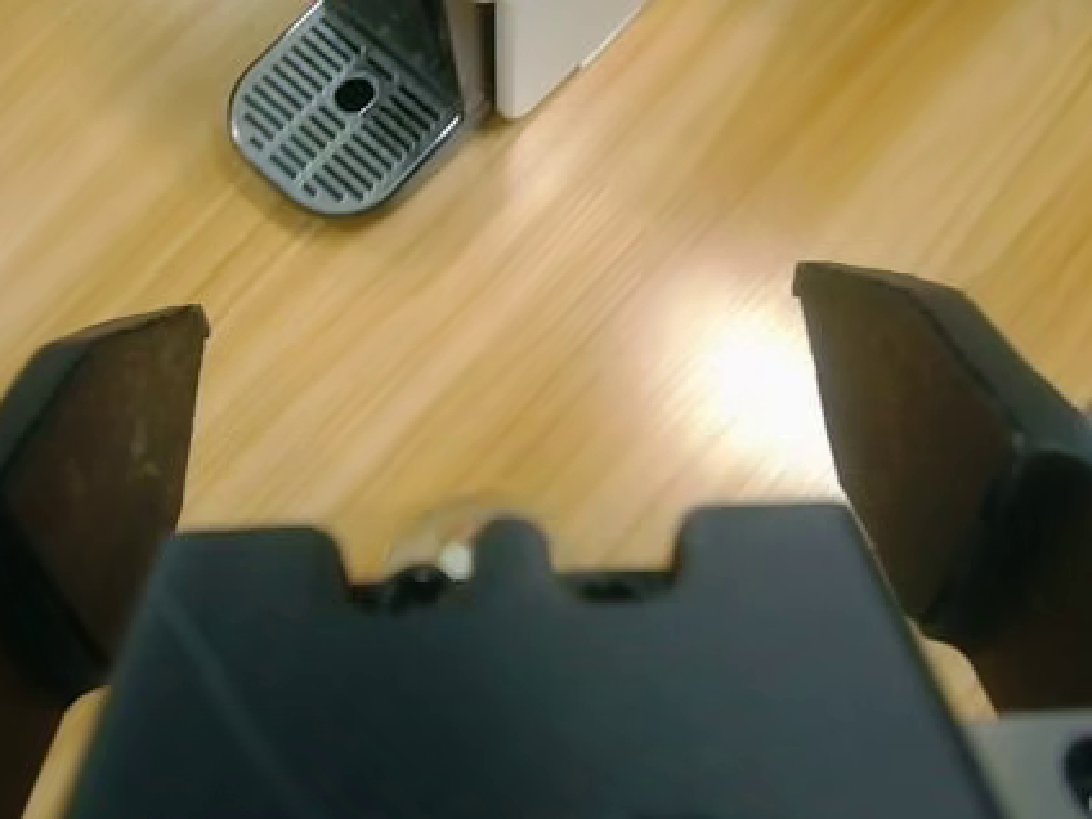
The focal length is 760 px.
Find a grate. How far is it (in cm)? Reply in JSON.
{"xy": [336, 119], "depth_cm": 32.4}
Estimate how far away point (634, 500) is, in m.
0.324
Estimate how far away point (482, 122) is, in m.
0.352
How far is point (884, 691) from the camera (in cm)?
4.8
